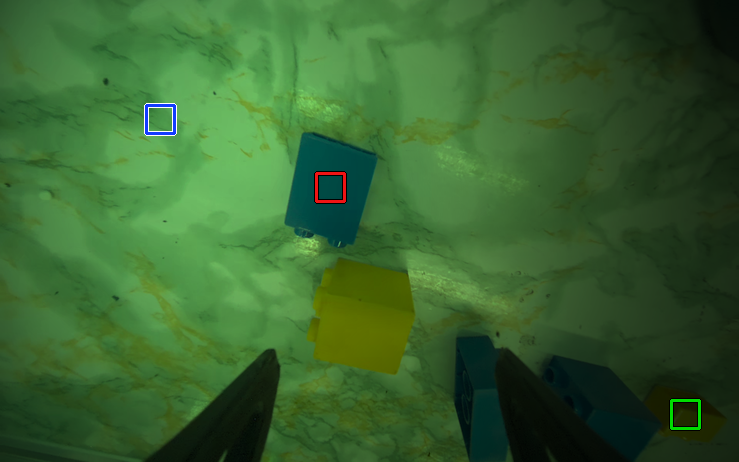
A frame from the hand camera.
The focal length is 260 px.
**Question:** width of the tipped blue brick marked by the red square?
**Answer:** 3 cm

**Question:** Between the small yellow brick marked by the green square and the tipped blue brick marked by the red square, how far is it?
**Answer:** 24 cm

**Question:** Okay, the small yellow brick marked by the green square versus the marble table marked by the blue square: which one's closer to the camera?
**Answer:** the marble table

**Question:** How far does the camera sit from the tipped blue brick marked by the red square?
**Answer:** 11 cm

